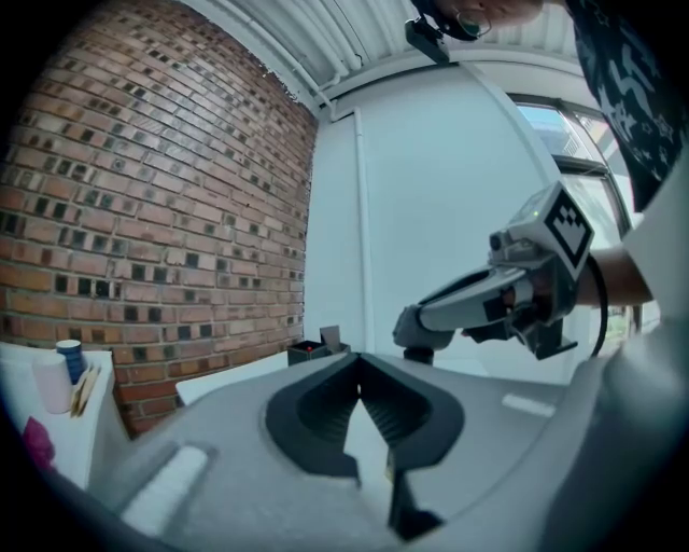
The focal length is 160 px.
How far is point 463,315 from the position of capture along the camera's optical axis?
4.63 inches

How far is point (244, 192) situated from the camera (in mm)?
574

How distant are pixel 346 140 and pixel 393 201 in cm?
60.2

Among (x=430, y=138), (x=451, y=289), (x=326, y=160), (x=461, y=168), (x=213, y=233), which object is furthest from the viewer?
(x=326, y=160)

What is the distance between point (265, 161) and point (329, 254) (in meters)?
0.583

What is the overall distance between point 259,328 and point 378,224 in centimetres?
70.1

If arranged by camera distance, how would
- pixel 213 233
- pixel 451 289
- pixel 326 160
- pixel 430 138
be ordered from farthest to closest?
1. pixel 326 160
2. pixel 430 138
3. pixel 213 233
4. pixel 451 289

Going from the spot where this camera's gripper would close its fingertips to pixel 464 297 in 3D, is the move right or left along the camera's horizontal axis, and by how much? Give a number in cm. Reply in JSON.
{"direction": "right", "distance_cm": 8.4}

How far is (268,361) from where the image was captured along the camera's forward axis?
0.528m

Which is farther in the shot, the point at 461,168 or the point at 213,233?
the point at 461,168

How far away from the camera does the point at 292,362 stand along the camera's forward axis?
398 mm

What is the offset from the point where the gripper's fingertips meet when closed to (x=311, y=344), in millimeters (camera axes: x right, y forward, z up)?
(-127, 345, -160)

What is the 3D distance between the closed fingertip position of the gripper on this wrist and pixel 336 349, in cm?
42.6

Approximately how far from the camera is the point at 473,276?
0.534 feet

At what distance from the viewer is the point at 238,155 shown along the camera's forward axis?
524mm

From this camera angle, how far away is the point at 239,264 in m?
0.563

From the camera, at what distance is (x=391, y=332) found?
2.128 feet

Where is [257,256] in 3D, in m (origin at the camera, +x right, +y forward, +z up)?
(-0.403, 0.638, 0.074)

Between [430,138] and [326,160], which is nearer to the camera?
[430,138]

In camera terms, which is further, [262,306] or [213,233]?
[262,306]

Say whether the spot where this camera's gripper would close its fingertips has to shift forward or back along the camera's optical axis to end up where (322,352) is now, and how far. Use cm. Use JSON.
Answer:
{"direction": "forward", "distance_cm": 31.6}

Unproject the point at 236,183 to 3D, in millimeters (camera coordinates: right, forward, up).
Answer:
(-474, 534, 368)

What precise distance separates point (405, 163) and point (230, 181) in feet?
2.633

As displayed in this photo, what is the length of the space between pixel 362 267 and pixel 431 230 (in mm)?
338

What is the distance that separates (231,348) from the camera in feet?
1.636

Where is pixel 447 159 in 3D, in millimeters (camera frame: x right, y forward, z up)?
(459, 617, 550)

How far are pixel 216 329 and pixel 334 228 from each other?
691 mm
